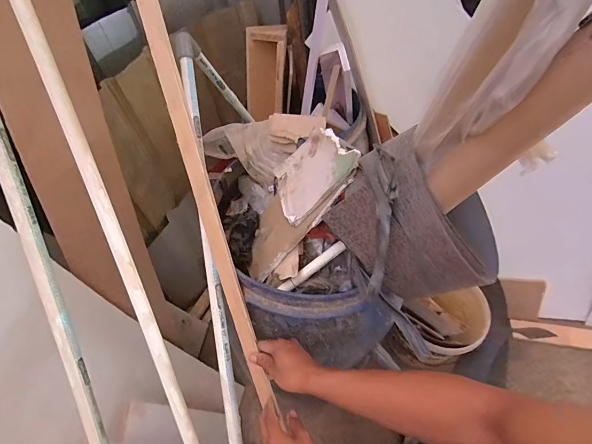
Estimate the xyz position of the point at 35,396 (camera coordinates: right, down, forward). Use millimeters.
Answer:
(-565, 380, 729)

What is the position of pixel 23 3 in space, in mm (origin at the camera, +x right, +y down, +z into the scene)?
(-333, -268, 411)

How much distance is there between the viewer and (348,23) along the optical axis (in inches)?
45.78

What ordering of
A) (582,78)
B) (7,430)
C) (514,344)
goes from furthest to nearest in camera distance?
(514,344) > (7,430) > (582,78)

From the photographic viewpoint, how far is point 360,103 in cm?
111.3

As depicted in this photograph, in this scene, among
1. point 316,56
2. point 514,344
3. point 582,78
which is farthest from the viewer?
point 514,344

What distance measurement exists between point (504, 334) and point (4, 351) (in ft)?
5.288

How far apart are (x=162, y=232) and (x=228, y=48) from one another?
71.6 centimetres

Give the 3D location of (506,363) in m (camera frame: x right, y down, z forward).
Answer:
(0.834, 0.561, 1.332)

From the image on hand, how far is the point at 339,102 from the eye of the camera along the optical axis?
117.2 centimetres

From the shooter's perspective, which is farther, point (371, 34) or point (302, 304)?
point (371, 34)

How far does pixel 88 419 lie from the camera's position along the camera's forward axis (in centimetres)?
46.2

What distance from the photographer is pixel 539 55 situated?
299mm

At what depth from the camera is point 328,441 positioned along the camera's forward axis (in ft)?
4.145

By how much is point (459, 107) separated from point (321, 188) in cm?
26.4

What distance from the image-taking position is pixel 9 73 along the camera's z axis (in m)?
0.668

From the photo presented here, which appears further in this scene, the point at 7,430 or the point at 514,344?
the point at 514,344

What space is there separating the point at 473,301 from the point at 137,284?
3.803ft

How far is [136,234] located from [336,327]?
26.96 inches

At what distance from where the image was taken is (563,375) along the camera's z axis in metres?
1.283

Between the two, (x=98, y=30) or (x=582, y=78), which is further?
(x=98, y=30)

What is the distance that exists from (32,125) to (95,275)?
36.7 cm

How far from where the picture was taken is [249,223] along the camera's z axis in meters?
0.705
